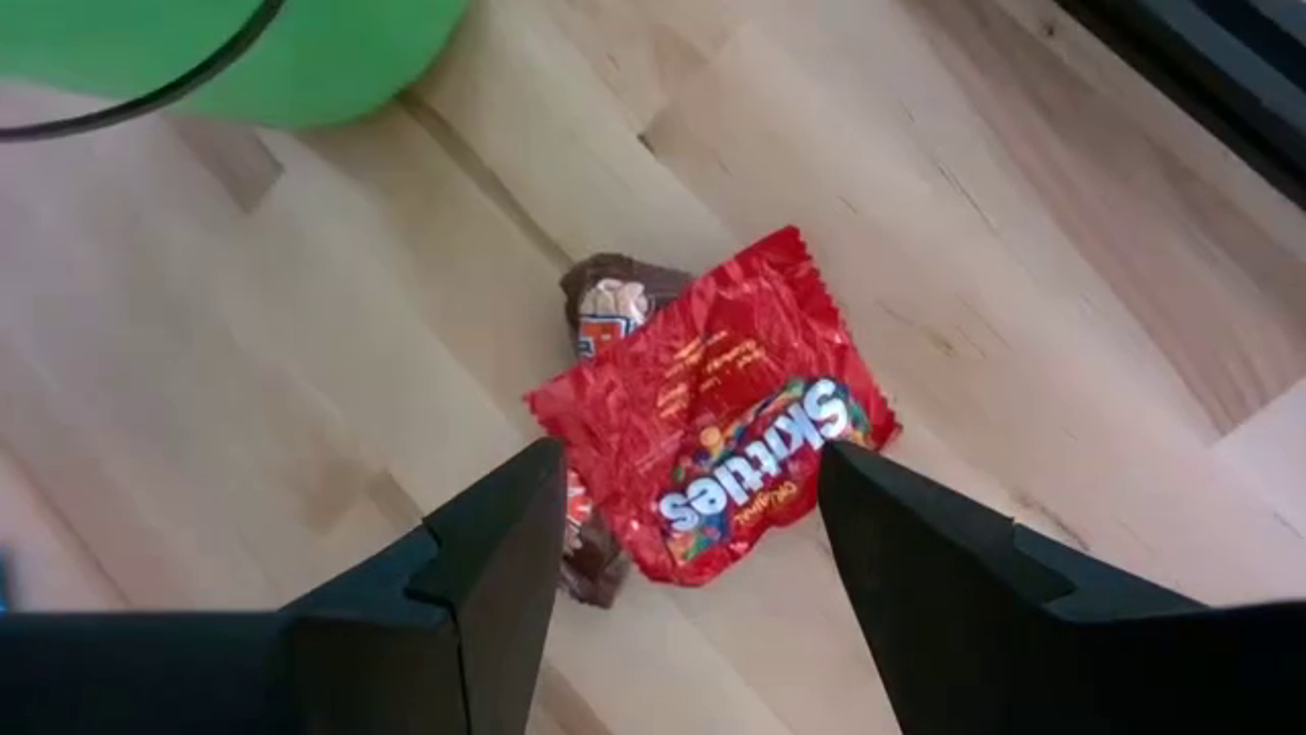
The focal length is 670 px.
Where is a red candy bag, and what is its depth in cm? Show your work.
Position in the image: (696, 417)
Edge pixels: (596, 502), (845, 332)
Span in the image = √((845 − 596)² + (502 − 332)²) = 301 px
Actual span ≈ 8.1 cm
Depth = focal length × actual span ÷ span in the image = 670 × 8.1 ÷ 301 = 18.0 cm
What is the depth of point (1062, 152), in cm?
16.6
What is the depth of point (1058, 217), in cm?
16.7
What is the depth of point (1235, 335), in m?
0.16
